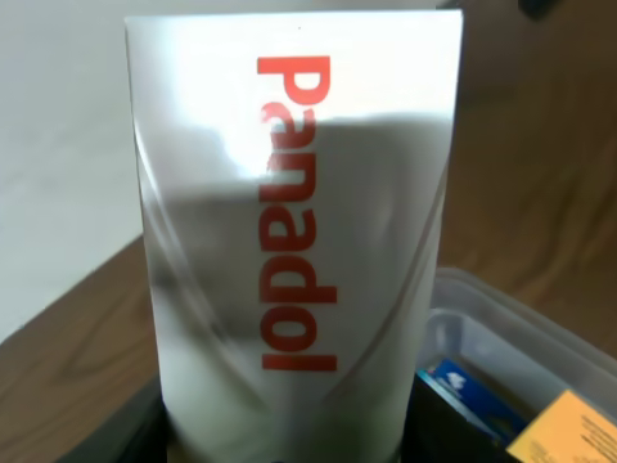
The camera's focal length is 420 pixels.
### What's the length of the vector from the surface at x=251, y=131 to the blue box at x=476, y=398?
Around 25.9 cm.

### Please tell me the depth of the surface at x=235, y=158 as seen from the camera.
Roughly 6.2 cm.

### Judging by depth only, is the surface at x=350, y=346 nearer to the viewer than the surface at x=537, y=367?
yes

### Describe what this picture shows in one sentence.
A white package with red "Panadol" lettering is held up close to the camera above a brown wood-grain surface, with a clear plastic container holding blue and orange items behind it.

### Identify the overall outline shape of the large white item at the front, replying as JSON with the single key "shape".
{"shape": "tapered rectangle, wider at the top"}

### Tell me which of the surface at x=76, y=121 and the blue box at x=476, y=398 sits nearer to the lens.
The blue box at x=476, y=398 is nearer the lens.

